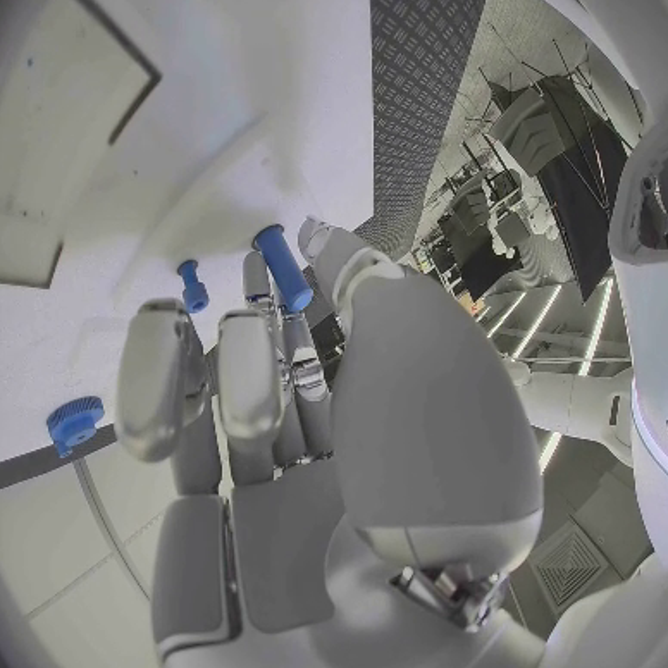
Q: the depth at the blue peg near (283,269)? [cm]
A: Around 12.5 centimeters.
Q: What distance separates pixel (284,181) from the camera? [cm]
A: 11.2 centimeters or so.
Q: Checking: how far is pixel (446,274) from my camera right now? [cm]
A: Depth: 314.9 centimeters.
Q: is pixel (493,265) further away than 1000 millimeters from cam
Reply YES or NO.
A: YES
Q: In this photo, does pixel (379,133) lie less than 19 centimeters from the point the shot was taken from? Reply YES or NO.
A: YES
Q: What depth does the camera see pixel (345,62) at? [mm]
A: That's 70 millimeters.
